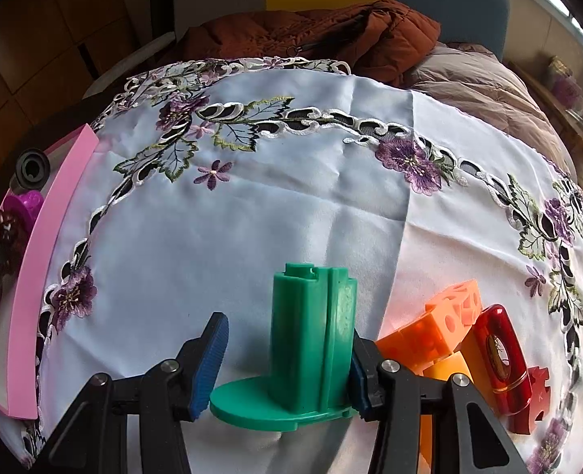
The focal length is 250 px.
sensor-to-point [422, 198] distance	15.6 cm.
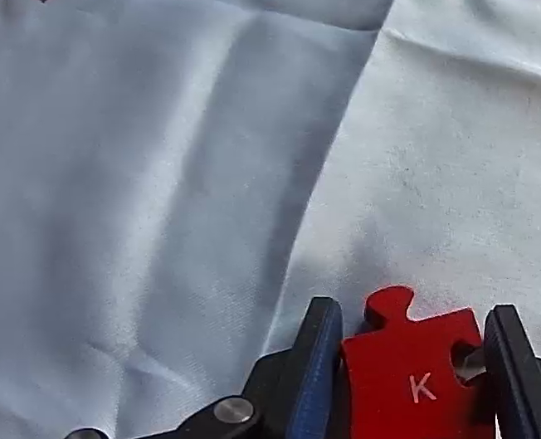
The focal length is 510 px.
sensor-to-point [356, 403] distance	10.4 cm.
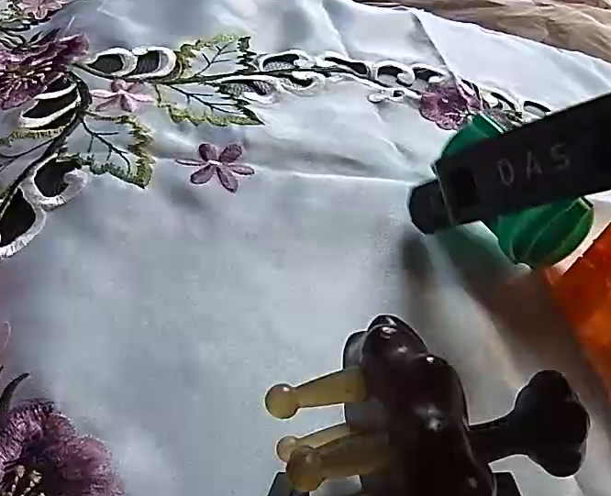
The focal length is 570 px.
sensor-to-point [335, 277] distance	18.6 cm.
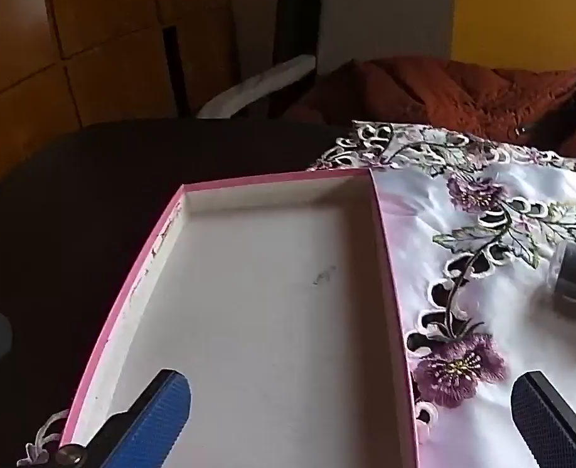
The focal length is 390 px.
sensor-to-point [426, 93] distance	66.5 cm.
